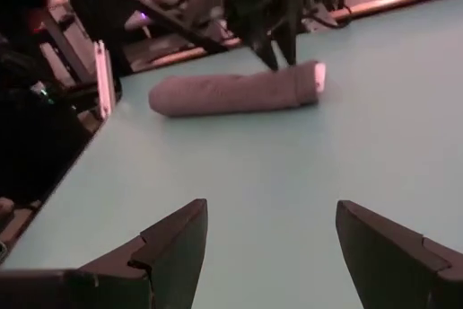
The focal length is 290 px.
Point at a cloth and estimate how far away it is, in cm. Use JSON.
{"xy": [211, 94], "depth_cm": 40.6}
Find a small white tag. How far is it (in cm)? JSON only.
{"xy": [320, 72], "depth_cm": 35.8}
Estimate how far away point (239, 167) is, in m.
0.338
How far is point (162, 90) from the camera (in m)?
0.430
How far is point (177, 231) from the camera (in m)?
0.075
